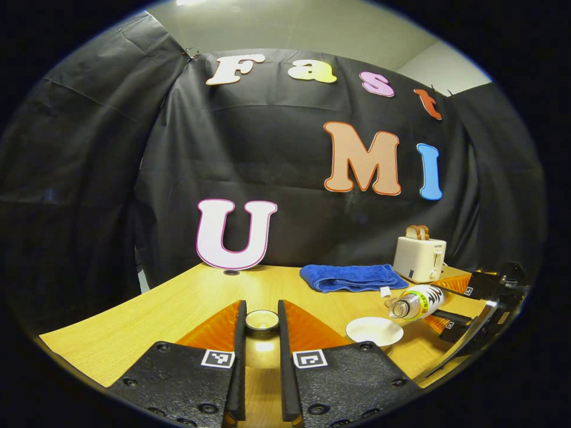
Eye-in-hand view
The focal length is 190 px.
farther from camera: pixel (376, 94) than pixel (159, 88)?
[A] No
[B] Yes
B
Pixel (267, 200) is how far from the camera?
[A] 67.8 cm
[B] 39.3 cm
A
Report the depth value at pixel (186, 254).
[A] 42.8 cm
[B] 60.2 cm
B
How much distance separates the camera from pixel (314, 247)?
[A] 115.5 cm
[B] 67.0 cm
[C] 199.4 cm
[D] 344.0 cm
B
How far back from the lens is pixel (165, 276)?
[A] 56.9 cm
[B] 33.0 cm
A
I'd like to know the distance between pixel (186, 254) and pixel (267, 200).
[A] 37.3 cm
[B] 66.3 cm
A
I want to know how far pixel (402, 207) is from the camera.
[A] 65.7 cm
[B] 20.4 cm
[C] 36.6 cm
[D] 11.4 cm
A
